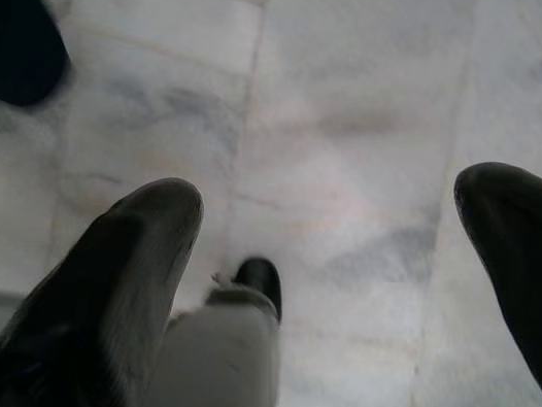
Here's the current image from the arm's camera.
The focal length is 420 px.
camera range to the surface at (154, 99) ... 63.4 cm
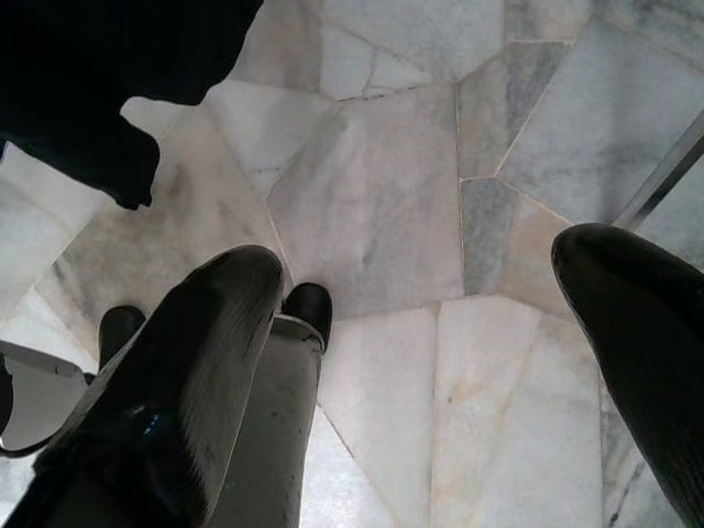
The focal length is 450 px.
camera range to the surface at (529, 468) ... 63.6 cm
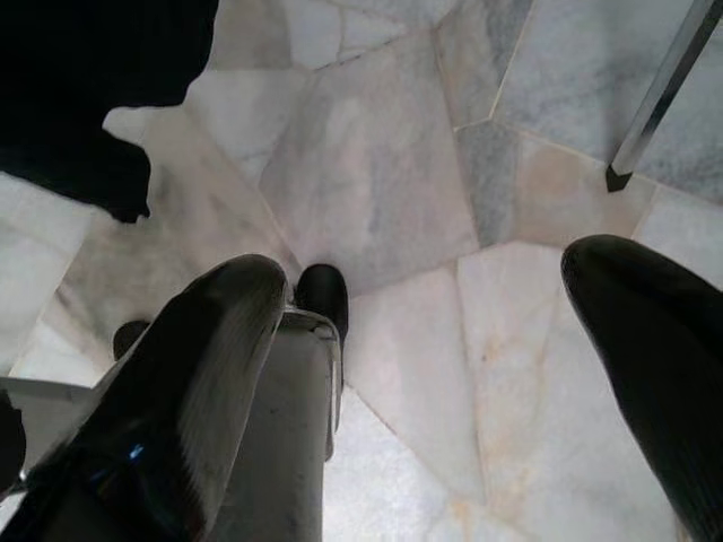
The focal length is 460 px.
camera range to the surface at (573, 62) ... 60.5 cm
